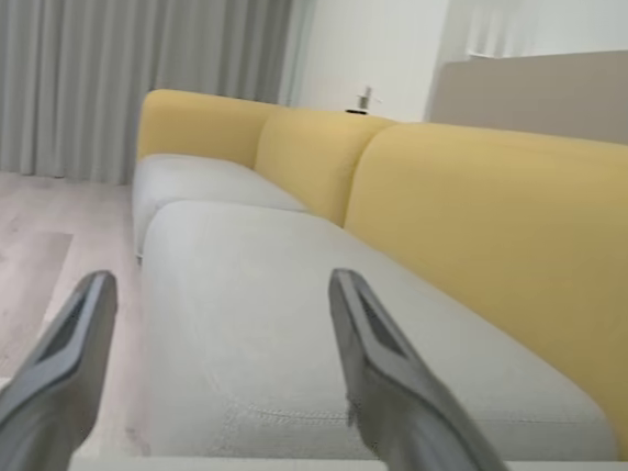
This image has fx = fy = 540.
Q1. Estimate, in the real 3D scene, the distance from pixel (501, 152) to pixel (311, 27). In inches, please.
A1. Roughly 93.4 in

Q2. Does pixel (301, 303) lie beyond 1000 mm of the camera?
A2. No

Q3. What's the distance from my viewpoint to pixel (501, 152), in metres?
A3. Roughly 1.166 m

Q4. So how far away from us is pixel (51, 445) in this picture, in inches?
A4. Roughly 2.6 in

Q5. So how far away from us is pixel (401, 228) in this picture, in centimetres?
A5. Roughly 142.0 cm

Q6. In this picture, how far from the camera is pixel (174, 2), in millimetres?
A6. Roughly 3356 mm

